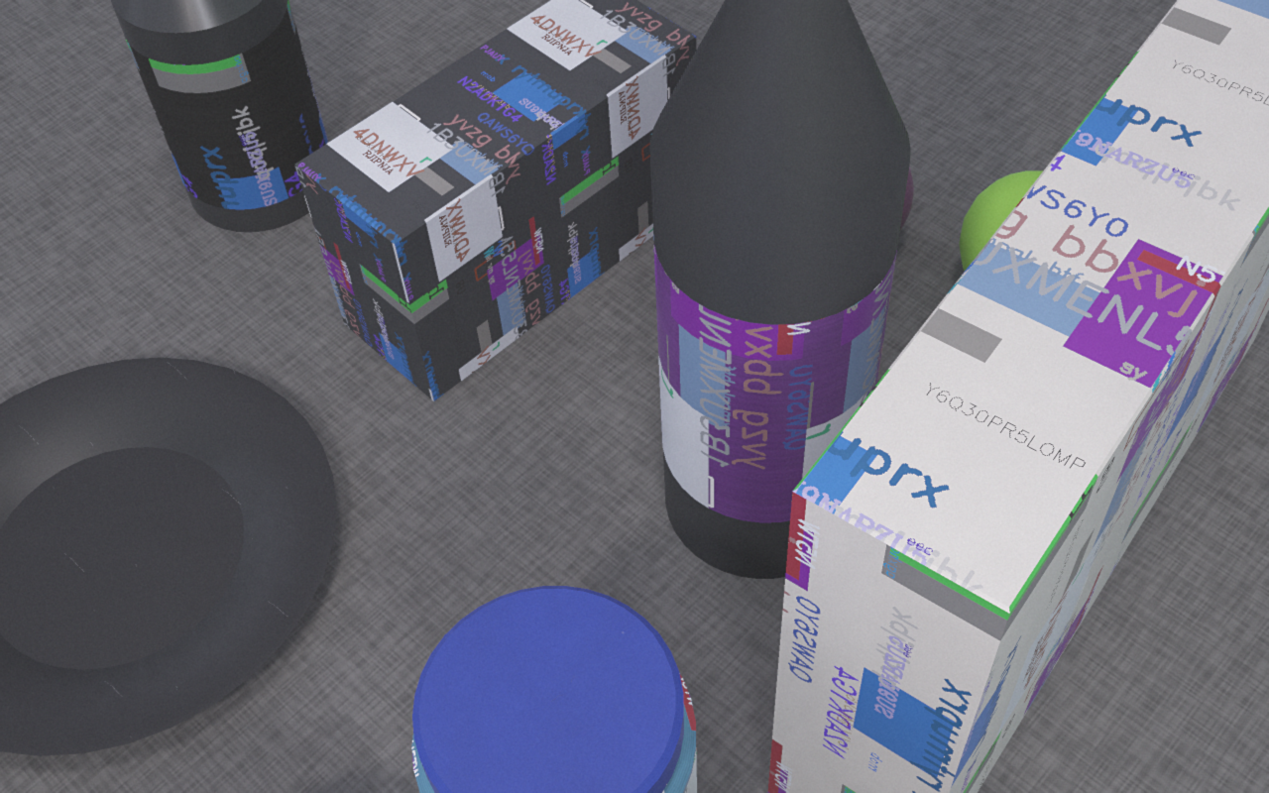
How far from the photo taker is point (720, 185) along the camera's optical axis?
40.3cm

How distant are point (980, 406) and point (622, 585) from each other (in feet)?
0.737

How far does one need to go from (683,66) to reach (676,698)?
313 millimetres

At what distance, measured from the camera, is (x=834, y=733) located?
0.430m

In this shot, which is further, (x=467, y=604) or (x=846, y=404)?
(x=467, y=604)

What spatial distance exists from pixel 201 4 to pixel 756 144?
11.46 inches

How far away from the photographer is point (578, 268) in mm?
632

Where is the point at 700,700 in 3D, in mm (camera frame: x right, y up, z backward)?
(24, -109, -525)

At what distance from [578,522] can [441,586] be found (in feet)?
0.191

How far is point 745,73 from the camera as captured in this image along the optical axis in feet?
1.264

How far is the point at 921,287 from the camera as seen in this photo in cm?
63.7

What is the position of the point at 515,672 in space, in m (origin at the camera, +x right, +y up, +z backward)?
(-0.031, -0.072, -0.379)

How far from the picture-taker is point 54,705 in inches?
20.54

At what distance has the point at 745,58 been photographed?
15.10 inches

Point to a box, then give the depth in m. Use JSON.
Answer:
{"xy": [496, 185], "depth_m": 0.557}

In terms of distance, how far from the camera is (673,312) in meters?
0.457

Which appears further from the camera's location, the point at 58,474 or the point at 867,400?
the point at 58,474
